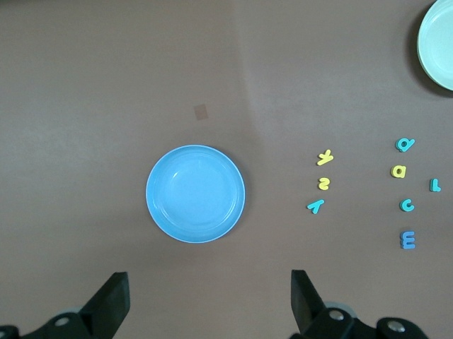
**Question:** Can you confirm the jaws are lined up with the blue plate seen at (x=195, y=188) to within 1 inch?
**Answer:** Nope

**Question:** What advance is still needed to bring the fingertips level with the blue plate seen at (x=195, y=188) (inches)? Answer in a sentence.
**Answer:** Moving straight along its axis, the tool tip reaches the level of the blue plate seen at (x=195, y=188) after 15.8 inches.

